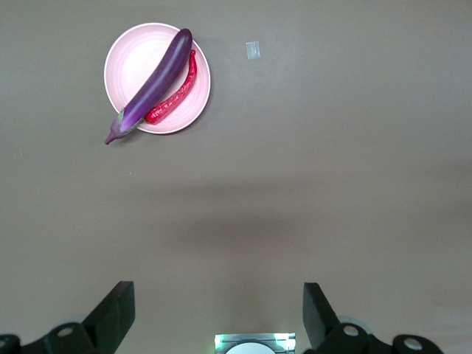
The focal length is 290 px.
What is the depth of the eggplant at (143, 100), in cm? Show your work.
Physical size ≈ 22.9 cm
Endpoints: (116, 138), (191, 35)
Apparent size = √((191 − 116)² + (138 − 35)²) = 127 px
Depth = focal length × physical size ÷ apparent size = 290 × 22.9 ÷ 127 = 52.3 cm
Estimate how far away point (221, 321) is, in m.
0.682
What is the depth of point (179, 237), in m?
0.631
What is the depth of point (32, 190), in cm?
60.0
